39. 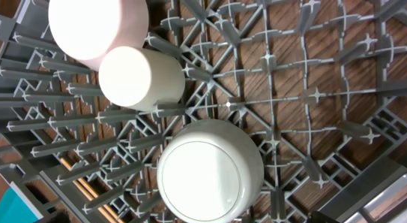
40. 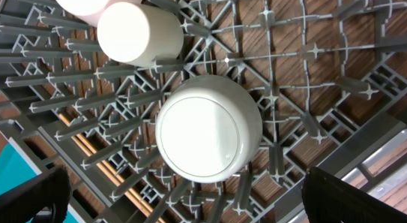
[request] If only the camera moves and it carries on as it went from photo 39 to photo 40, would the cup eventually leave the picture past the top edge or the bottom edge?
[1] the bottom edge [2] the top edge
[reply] [2] the top edge
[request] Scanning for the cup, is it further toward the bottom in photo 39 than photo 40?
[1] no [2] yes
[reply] [2] yes
